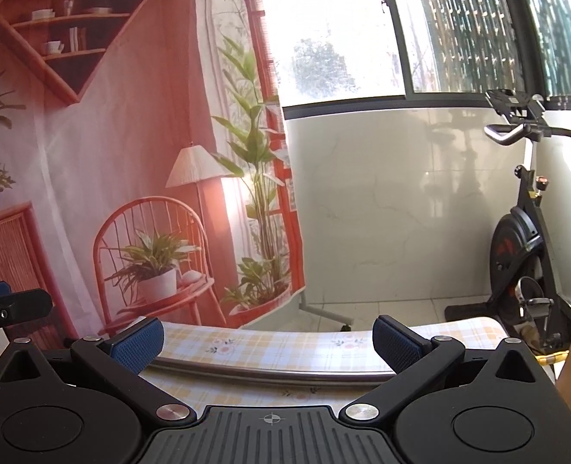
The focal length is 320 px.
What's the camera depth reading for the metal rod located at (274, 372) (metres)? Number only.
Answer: 0.53
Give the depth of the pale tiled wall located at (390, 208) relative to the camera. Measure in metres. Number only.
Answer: 1.47
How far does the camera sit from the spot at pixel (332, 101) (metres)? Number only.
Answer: 1.49
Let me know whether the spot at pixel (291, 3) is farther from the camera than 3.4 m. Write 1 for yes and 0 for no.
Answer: 0
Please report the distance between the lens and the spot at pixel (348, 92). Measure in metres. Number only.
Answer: 1.47
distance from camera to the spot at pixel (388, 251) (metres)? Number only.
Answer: 1.53
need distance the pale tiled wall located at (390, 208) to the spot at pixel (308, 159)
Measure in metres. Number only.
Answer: 0.45
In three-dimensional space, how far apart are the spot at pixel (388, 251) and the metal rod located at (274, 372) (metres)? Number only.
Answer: 1.14
